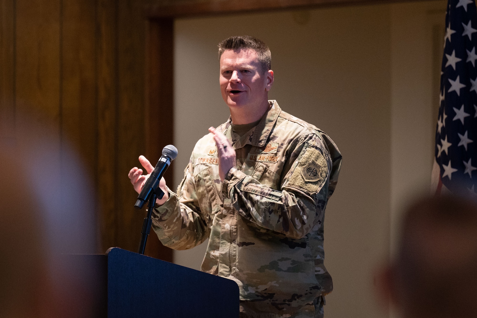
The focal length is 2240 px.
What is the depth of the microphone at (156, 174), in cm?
653.4
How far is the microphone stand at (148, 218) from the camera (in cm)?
652.2
